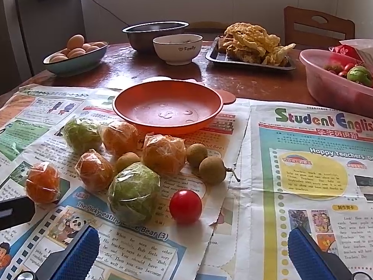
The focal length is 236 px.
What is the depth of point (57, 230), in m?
0.185
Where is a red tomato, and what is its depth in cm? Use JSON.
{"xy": [185, 205], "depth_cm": 18.3}
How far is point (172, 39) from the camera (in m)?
0.529
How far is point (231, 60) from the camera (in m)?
0.525
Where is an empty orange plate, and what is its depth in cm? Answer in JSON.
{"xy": [166, 108], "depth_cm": 33.6}
